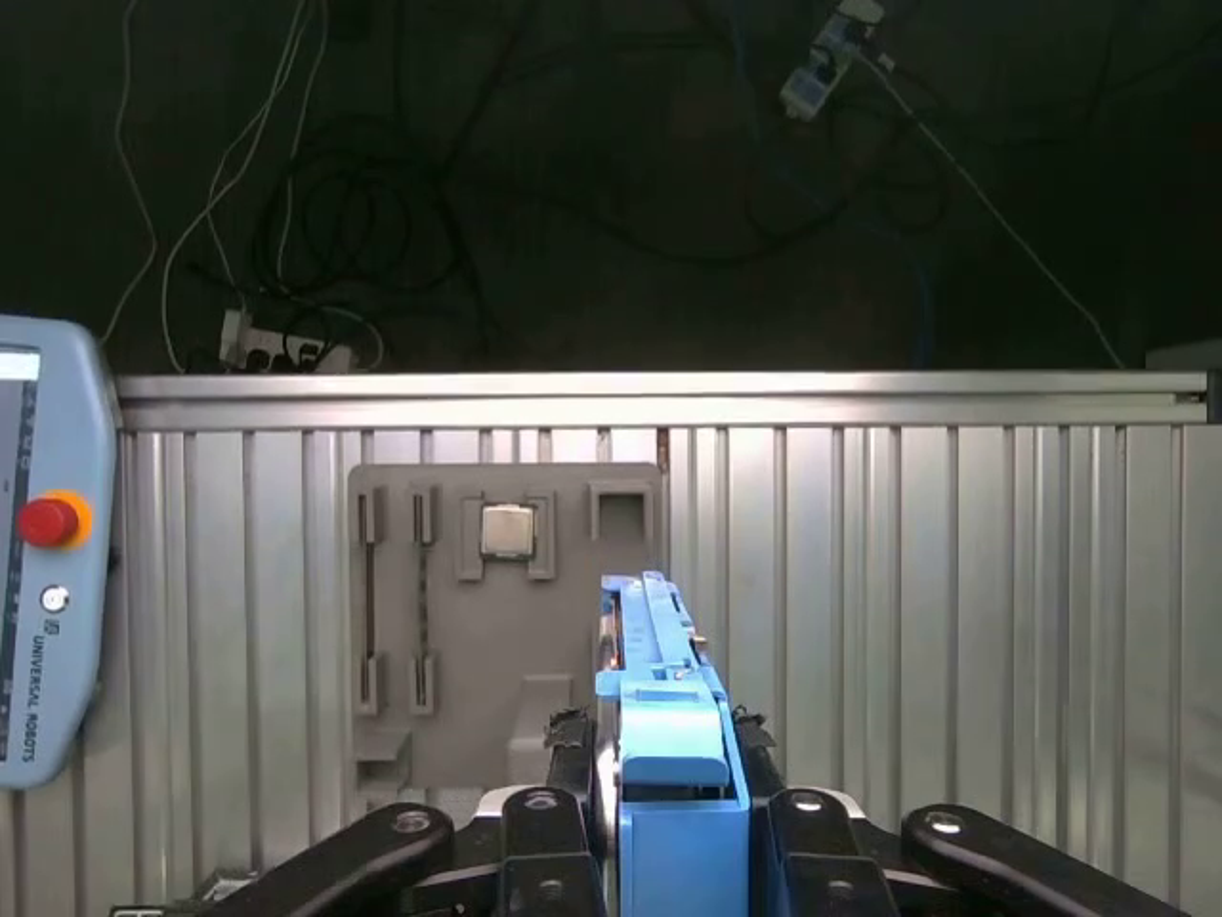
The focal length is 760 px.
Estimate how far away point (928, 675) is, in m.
0.52
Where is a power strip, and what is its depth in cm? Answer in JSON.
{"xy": [289, 342], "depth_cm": 129.9}
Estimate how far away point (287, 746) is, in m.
0.51
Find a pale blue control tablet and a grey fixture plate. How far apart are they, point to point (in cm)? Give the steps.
Pale blue control tablet: at (39, 612), depth ≈ 46.6 cm
Grey fixture plate: at (430, 633), depth ≈ 50.0 cm
Gap in the image plane ≈ 23.8 cm
Depth gap = 50.0 - 46.6 = 3.4 cm
Straight-line distance = √(gap in the image plane² + depth gap²) = √(23.8² + 3.4²) = 24.0 cm
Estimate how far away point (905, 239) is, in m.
1.34
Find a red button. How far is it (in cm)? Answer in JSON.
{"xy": [52, 522], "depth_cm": 44.7}
